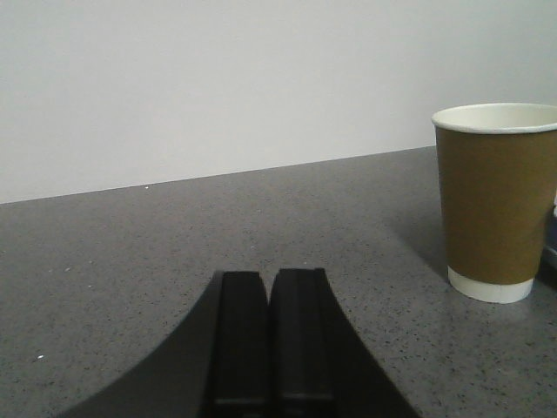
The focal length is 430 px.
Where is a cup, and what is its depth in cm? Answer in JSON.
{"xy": [496, 200], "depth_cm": 28.4}
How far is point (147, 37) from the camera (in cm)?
62.1
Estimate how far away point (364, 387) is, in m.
0.074
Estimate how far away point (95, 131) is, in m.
0.651
